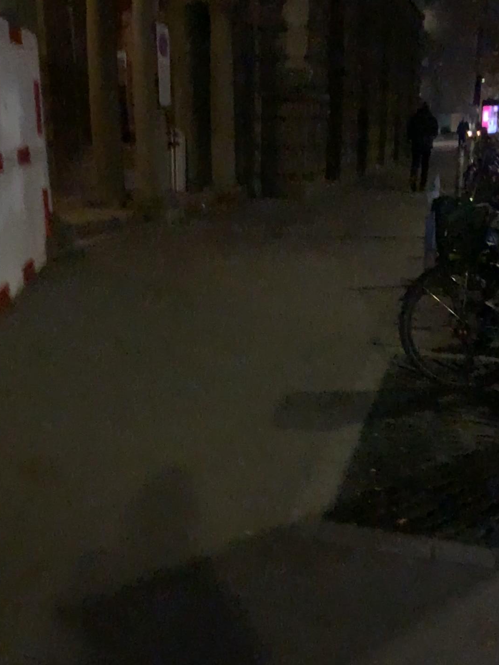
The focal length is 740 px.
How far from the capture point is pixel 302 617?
2.21 meters

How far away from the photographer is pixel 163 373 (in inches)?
166

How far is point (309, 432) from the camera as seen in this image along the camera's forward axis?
3.54 m

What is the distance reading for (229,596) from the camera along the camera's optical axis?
2.31m

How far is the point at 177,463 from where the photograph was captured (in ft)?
10.4

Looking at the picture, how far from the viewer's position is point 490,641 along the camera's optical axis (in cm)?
209

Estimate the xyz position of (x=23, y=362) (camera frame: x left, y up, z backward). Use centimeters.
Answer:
(133, -18, -435)

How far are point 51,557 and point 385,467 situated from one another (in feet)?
4.79

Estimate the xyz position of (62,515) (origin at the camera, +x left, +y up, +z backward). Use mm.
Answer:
(696, -683, -2756)

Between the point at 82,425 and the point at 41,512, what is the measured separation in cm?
78

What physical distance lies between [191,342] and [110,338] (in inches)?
20.8

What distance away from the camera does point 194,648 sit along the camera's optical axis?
2077 millimetres

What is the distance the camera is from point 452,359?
13.0ft

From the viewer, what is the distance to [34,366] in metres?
4.30

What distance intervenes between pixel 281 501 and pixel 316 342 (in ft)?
6.64

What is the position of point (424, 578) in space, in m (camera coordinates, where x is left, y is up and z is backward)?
(-0.56, -0.79, -2.39)
